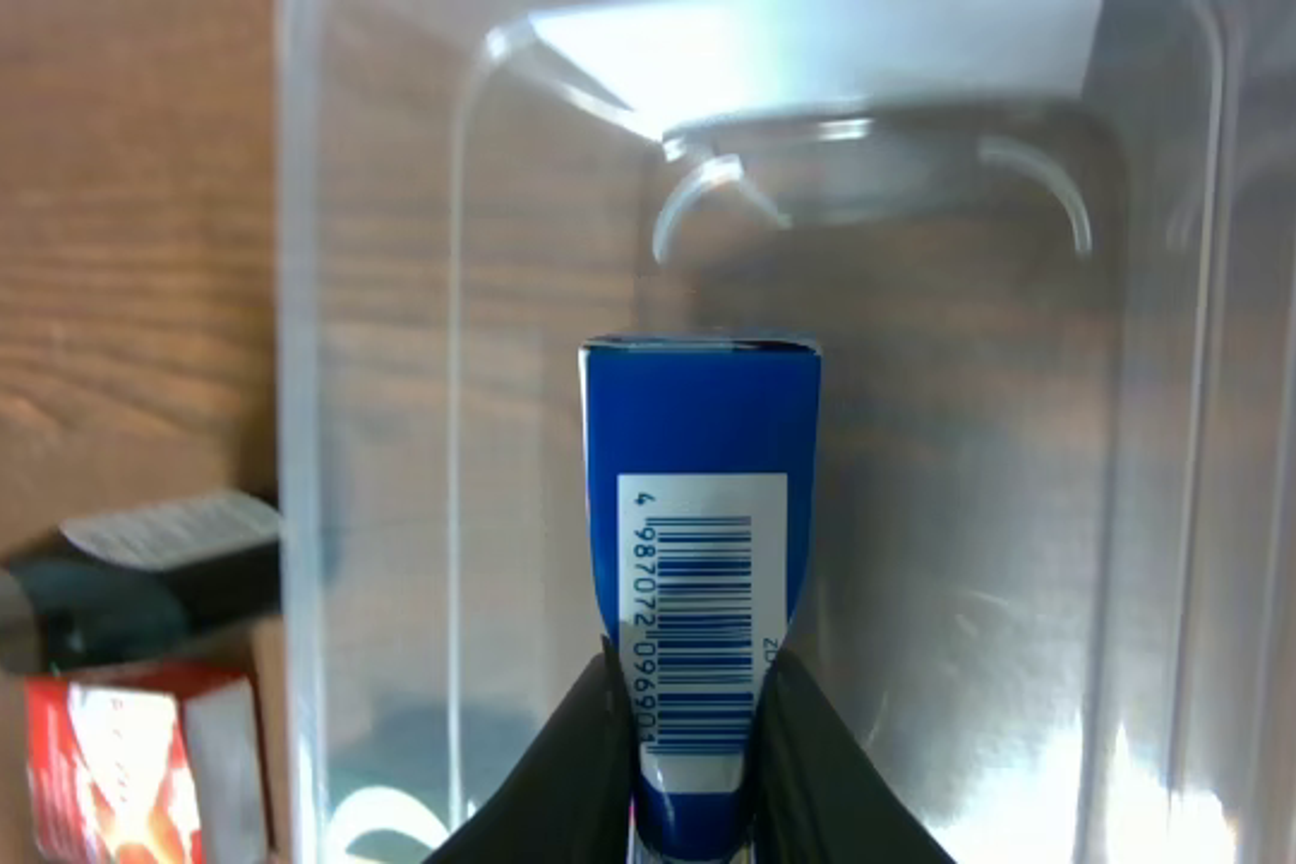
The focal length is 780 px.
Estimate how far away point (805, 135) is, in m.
0.181
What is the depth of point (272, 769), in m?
0.273
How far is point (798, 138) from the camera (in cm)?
18.1
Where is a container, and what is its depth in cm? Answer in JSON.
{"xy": [1028, 193], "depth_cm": 16.3}
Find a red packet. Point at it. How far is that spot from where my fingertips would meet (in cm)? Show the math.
Where the fingertips would meet: pixel (691, 714), depth: about 9.5 cm
Red packet: pixel (142, 740), depth: about 24.9 cm
Forward = object depth - fingertip depth = 24.9 - 9.5 = 15.4 cm
Right of the fingertips: about -17.8 cm
Down from the fingertips: about 6.6 cm
Total distance = sqrt(forward^2 + right^2 + down^2) = sqrt(15.4^2 + (-17.8)^2 + 6.6^2) = 24.4 cm
